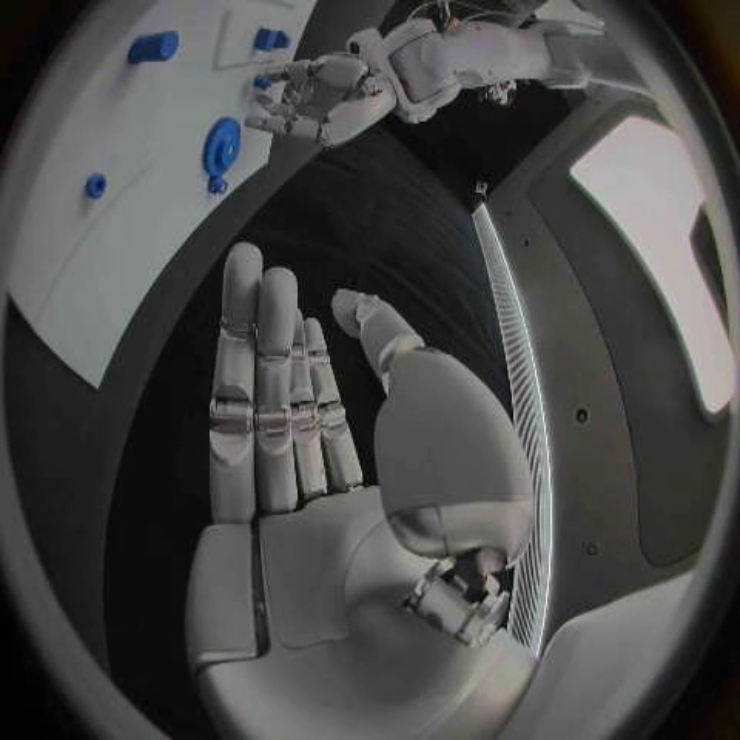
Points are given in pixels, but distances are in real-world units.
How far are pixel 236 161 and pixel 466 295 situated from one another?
63.18 inches

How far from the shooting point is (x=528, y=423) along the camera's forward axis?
1.217 m

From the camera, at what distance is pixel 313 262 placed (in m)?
0.790

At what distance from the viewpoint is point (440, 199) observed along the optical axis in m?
1.856

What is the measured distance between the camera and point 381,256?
102.8 cm

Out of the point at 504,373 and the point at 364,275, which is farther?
the point at 504,373

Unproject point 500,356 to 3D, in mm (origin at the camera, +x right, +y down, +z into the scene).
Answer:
(1119, -78, 1524)

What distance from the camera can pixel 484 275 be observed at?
1904 millimetres

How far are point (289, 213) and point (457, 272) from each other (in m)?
1.280

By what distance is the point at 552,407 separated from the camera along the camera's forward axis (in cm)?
106.2

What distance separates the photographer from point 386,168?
1417mm

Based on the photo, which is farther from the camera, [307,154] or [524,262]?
[524,262]

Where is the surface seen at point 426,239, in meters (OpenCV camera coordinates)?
(0.438, -0.753, 1.369)

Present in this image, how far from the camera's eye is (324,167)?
1.007 m

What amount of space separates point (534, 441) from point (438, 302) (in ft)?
3.320

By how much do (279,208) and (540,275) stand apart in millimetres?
1952

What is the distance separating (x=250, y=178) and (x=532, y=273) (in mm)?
2070

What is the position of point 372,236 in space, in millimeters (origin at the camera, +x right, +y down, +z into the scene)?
(33, -571, 1036)

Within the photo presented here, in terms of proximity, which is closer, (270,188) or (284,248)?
(270,188)

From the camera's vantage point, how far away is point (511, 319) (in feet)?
5.266

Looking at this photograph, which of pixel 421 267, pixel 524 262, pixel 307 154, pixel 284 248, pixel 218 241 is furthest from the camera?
pixel 524 262

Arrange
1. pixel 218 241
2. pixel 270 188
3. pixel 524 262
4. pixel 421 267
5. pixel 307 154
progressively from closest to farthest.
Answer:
pixel 218 241 → pixel 270 188 → pixel 307 154 → pixel 421 267 → pixel 524 262

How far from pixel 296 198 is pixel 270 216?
0.612 feet
